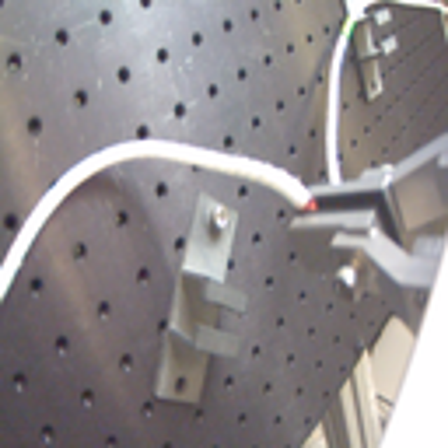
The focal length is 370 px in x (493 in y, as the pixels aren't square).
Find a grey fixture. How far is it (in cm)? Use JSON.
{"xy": [201, 288], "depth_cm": 17.9}
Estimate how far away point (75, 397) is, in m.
0.165
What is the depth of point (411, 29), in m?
0.376
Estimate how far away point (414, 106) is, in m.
0.376
